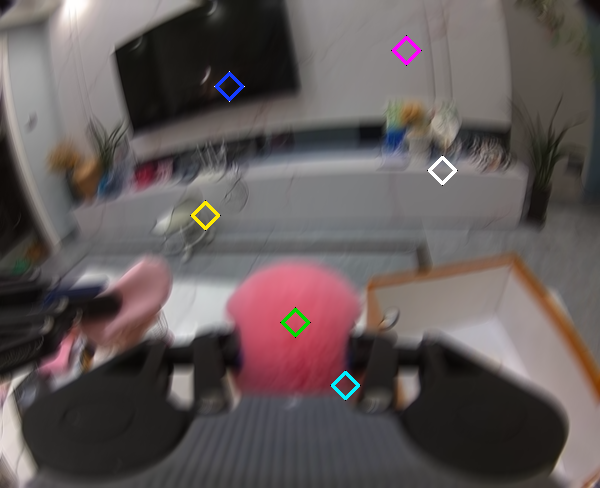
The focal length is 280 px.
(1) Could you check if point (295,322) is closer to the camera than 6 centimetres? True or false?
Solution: false
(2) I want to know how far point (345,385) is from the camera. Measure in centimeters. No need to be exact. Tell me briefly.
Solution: I'd estimate 9 centimetres.
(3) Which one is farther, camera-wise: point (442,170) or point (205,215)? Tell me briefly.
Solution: That's point (205,215).
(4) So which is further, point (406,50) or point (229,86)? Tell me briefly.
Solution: I think point (229,86).
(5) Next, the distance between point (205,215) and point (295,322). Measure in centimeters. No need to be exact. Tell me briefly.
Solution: That's roughly 168 centimetres.
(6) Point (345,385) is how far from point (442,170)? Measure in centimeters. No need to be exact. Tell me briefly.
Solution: About 138 centimetres.
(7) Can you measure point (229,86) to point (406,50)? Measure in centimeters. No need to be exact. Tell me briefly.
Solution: Roughly 98 centimetres.
